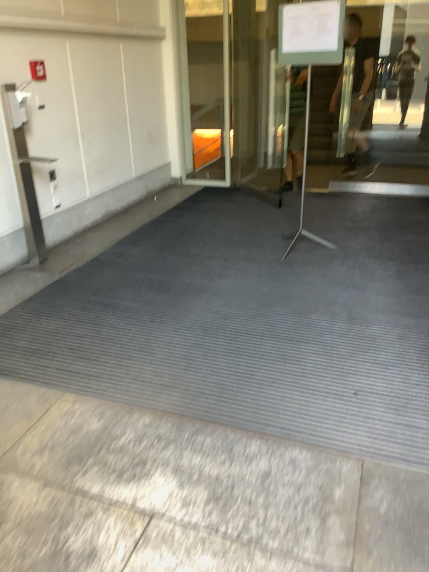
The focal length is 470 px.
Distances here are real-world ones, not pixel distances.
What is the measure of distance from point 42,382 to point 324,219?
3146 millimetres

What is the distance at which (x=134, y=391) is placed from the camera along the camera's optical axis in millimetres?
2279

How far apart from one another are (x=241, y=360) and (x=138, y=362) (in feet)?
1.79

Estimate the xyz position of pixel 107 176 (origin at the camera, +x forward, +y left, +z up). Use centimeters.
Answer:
(484, 109, 105)

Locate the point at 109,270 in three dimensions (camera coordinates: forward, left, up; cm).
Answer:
(364, 80, 7)

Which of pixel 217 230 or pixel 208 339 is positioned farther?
pixel 217 230

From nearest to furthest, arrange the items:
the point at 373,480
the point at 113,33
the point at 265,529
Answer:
the point at 265,529 < the point at 373,480 < the point at 113,33

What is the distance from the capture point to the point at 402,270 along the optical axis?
3457mm

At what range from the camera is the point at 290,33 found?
3447 mm

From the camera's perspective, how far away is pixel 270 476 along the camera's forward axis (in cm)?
179

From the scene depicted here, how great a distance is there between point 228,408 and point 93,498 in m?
0.68

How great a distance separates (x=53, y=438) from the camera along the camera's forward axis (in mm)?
2008

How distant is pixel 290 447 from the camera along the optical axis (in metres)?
1.92

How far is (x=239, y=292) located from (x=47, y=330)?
126 centimetres

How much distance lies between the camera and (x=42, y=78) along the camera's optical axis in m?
3.79

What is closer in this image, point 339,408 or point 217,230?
point 339,408

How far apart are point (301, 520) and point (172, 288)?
1969mm

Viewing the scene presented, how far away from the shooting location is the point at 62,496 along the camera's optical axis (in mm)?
1735

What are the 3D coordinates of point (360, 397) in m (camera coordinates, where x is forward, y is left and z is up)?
(2.20, -0.68, -0.55)

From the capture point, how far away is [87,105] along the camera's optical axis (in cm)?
440

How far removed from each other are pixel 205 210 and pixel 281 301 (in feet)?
7.02

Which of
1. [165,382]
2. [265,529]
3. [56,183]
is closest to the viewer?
[265,529]

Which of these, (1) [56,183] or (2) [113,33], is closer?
(1) [56,183]
